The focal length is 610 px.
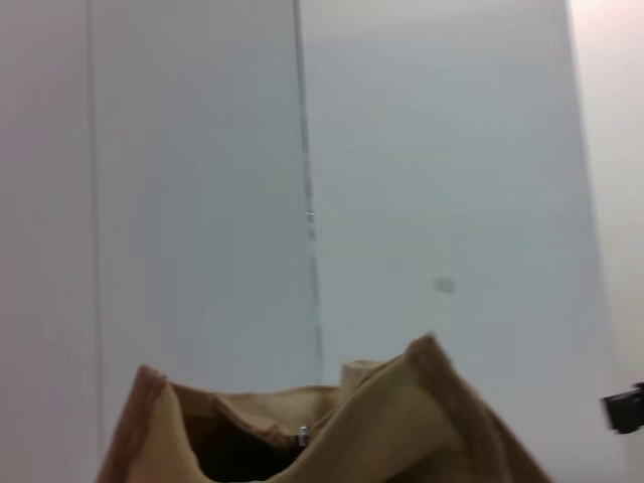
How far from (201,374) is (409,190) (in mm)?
432

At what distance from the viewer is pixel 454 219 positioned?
950 mm

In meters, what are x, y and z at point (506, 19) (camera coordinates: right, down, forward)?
(0.293, -0.345, 0.949)

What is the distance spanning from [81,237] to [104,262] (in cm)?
4.2

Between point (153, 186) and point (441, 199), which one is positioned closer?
point (153, 186)

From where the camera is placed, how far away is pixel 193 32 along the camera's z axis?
32.28 inches

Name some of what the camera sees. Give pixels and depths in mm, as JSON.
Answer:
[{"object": "pale panelled wall", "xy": [401, 151], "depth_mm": 986}]

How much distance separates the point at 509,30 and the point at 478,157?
0.199 meters

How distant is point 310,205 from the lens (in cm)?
93.2

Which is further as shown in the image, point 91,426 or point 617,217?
point 617,217

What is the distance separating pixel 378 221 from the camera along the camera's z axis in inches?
38.84

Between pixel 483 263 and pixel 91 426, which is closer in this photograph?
pixel 91 426

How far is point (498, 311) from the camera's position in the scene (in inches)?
35.86

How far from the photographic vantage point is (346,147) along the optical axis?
3.224ft

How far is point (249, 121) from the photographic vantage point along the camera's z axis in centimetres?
88.2

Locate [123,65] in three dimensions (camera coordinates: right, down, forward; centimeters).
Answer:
(-22.0, -20.5, 71.0)

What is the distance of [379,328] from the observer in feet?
3.188

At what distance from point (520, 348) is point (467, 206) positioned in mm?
224
